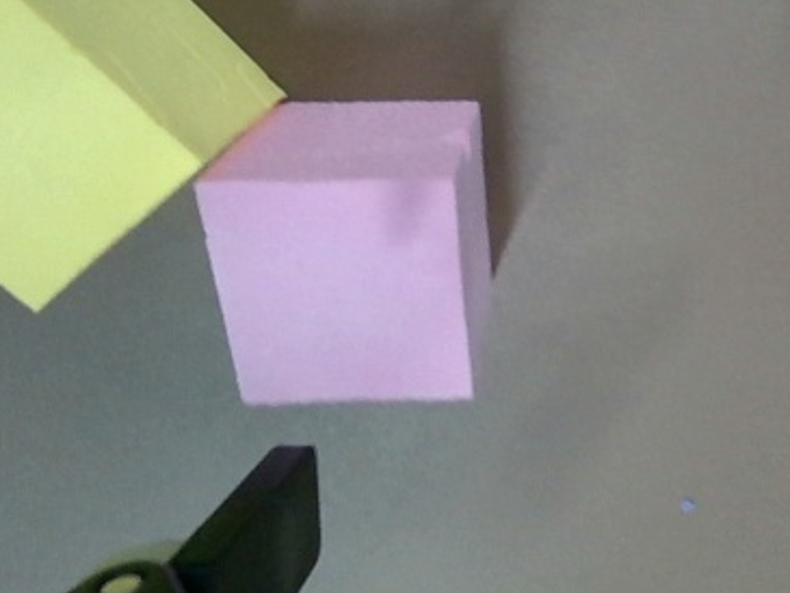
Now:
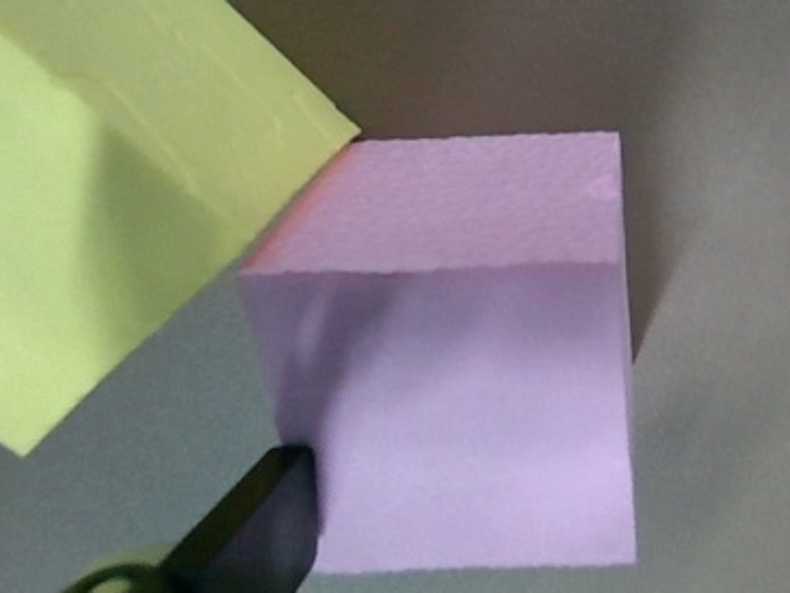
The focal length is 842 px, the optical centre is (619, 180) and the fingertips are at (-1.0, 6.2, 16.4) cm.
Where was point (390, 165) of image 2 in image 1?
[307, 119]
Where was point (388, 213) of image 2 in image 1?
[304, 149]
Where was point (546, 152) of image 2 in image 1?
[422, 114]
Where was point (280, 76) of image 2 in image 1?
[226, 52]
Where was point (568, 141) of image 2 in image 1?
[439, 107]
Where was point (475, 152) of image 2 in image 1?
[370, 112]
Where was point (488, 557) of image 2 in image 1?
[368, 391]
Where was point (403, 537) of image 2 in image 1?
[308, 375]
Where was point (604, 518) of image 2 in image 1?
[448, 364]
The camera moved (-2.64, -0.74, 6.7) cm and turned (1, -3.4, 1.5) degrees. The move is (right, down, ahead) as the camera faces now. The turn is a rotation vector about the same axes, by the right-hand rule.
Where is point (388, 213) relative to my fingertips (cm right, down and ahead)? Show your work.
Same point in image 1: (304, 149)
Lens distortion: small
Corrected for the turn = (304, 149) rotated by (-1, 3.4, -1.5) degrees = (359, 172)
Disparity in y = 172 - 213 = -41 px
Pixels from centre = 172 - 180 = -8 px
Depth = (focal length * move down - pixels from centre * move ahead) / disparity = (842 * (-0.74) - (-8) * 6.7) / (-41) = (-623.08 - (-53.6)) / (-41) = -569.48 / (-41) = 13.9 cm
Right of the camera = (x - centre x) * depth / focal length = (388 - 619) * 13.9 / 842 = -3.8 cm
Down from the camera = (y - centre y) * depth / focal length = (213 - 180) * 13.9 / 842 = 0.5 cm
From the fingertips = (right, down, depth) - fingertips = (-3.8, 0.5, 13.9) - (-1.0, 6.2, 16.4) = (-2.8, -5.7, -2.5) cm
Would closing now pinch that exact spot? no
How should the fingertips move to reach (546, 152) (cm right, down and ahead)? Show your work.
Same point in image 1: (422, 114)
Lens distortion: small
Corrected for the turn = (422, 114) rotated by (-1, 3.4, -1.5) degrees = (473, 134)
Disparity in x = 473 - 546 = -73 px
Pixels from centre = 473 - 619 = -146 px
Depth = (focal length * move right - pixels from centre * move ahead) / disparity = (842 * (-2.64) - (-146) * 6.7) / (-73) = (-2222.88 - (-978.2)) / (-73) = -1244.68 / (-73) = 17.1 cm
Right of the camera = (x - centre x) * depth / focal length = (546 - 619) * 17.1 / 842 = -1.5 cm
Down from the camera = (y - centre y) * depth / focal length = (152 - 180) * 17.1 / 842 = -0.6 cm
From the fingertips = (right, down, depth) - fingertips = (-1.5, -0.6, 17.1) - (-1.0, 6.2, 16.4) = (-0.5, -6.8, 0.7) cm
Would closing now pinch that exact spot? no
